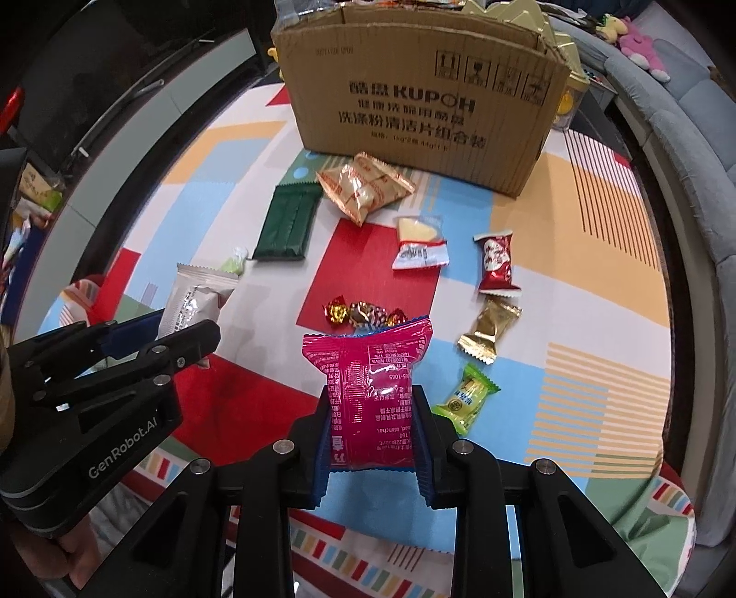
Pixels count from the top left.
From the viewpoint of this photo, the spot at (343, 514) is 16.9 centimeters away.
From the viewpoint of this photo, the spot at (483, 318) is 19.9 centimeters away.
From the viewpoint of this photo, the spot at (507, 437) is 17.7 centimeters away.
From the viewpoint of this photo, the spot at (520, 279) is 21.3 centimeters away.
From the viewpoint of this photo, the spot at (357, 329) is 21.0 centimeters away.
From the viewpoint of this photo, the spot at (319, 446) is 7.7 centimeters away.
